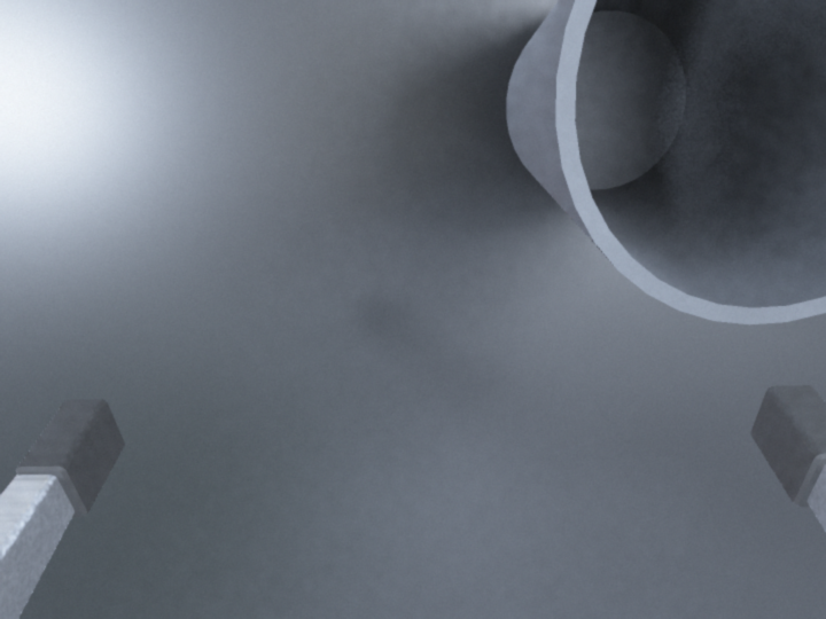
Q1. Which of the spot at pixel 374,332 and the spot at pixel 644,0 is closer to the fingertips? Answer in a sentence.
A1. Checking the spot at pixel 644,0 against the spot at pixel 374,332, the one nearer my gripper is the spot at pixel 374,332.

Q2. Is the closest approach of the TCP's axis to the spot at pixel 7,218 within 5 cm? True or false?
A2. False

Q3. I need to center on the cup at pixel 686,146. Shift left or right? Answer in a sentence.
A3. Compared with the jaws, the cup at pixel 686,146 is off to the right.

Q4. If the end effector travels 6.5 cm straight along where it's pointed, does it stop short of the cup at pixel 686,146? True or false?
A4. True

